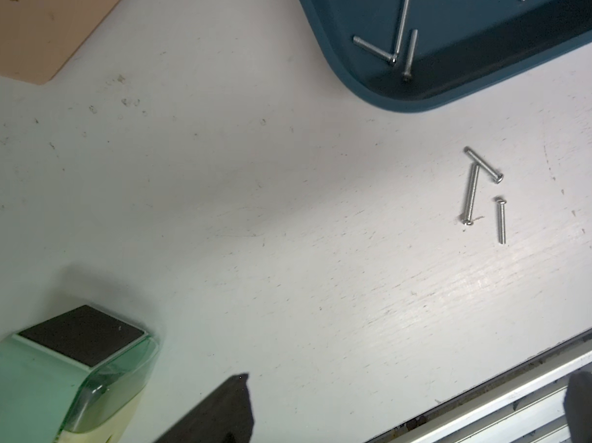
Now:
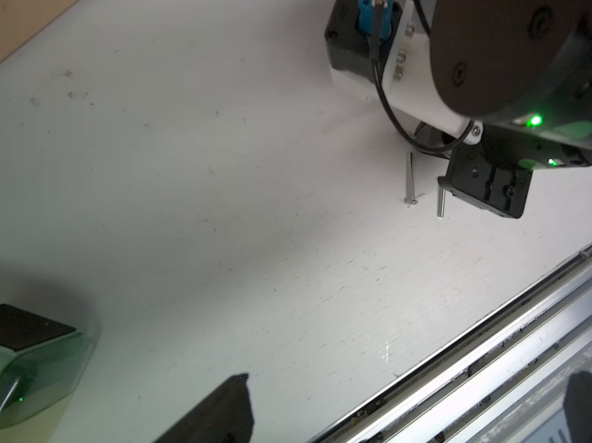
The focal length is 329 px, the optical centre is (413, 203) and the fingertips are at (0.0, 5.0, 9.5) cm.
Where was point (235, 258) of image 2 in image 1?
[283, 275]
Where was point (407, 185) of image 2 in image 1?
[465, 202]
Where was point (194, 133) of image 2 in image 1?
[242, 144]
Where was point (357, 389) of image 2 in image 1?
[398, 409]
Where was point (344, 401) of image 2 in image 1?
[385, 419]
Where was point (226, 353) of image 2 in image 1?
[275, 364]
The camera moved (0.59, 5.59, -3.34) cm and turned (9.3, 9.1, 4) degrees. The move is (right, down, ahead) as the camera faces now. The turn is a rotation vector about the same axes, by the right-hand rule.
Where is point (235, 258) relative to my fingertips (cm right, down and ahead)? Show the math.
Match in image 1: (283, 275)
Lens distortion: small
Without the rotation = (283, 275) rotated by (-9.3, -9.1, -4) degrees = (217, 355)
Disparity in y = 355 - 258 = 97 px
Pixels from centre = 355 - 203 = 152 px
Depth = (focal length * move down - pixels from centre * move ahead) / disparity = (329 * 5.59 - 152 * (-3.34)) / 97 = (1839.11 - (-507.68)) / 97 = 2346.79 / 97 = 24.2 cm
Right of the camera ≈ -13.1 cm
Down from the camera ≈ 3.8 cm
From the fingertips = (right, down, depth) - fingertips = (-13.1, 3.8, 24.2) - (0.0, 5.0, 9.5) = (-13.1, -1.2, 14.7) cm
Between the fingers? no
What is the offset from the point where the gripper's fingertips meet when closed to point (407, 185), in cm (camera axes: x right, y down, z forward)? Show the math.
Match in image 1: (465, 202)
Lens distortion: small
Without the rotation = (465, 202) rotated by (-9.3, -9.1, -4) degrees = (414, 254)
Disparity in y = 254 - 185 = 69 px
Pixels from centre = 254 - 203 = 51 px
Depth = (focal length * move down - pixels from centre * move ahead) / disparity = (329 * 5.59 - 51 * (-3.34)) / 69 = (1839.11 - (-170.34)) / 69 = 2009.45 / 69 = 29.1 cm
Right of the camera = (x - centre x) * depth / focal length = (407 - 413) * 29.1 / 329 = -0.5 cm
Down from the camera = (y - centre y) * depth / focal length = (185 - 203) * 29.1 / 329 = -1.6 cm
From the fingertips = (right, down, depth) - fingertips = (-0.5, -1.6, 29.1) - (0.0, 5.0, 9.5) = (-0.5, -6.6, 19.6) cm
Between the fingers? no
